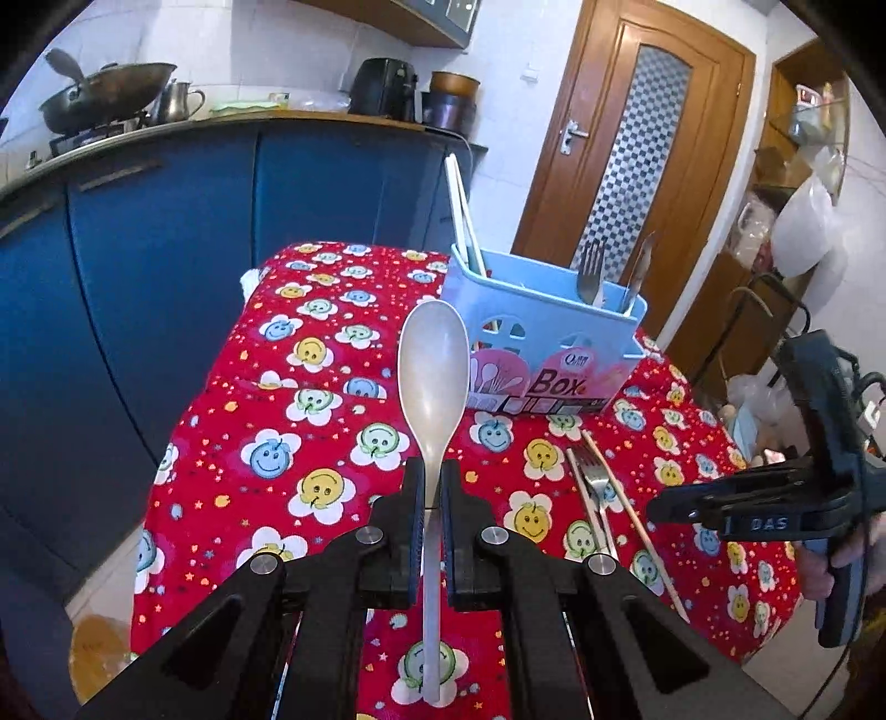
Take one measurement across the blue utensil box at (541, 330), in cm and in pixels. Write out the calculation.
Actual size ~ 12.4 cm
Edge pixels: (530, 412), (551, 265)
Size in the image = sqrt((551 - 530)**2 + (412 - 265)**2) = 148 px
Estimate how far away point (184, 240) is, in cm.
44.8
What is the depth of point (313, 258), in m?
0.43
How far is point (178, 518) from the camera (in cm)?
14.1
